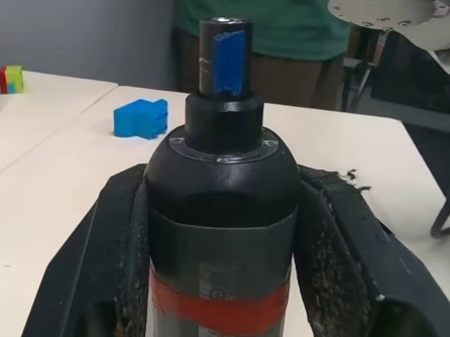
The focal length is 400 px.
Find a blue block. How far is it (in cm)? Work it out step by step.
Pixel: (140, 118)
Opposite edges: (114, 119), (166, 119)
Span in pixels = 166 − 114 = 52 px
Actual span ≈ 6.0 cm
Distance = focal length × actual span / span in pixels = 400 × 6.0 / 52 = 46.2 cm
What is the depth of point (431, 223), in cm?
32.8
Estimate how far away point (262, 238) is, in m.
0.075
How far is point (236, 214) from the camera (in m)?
0.072
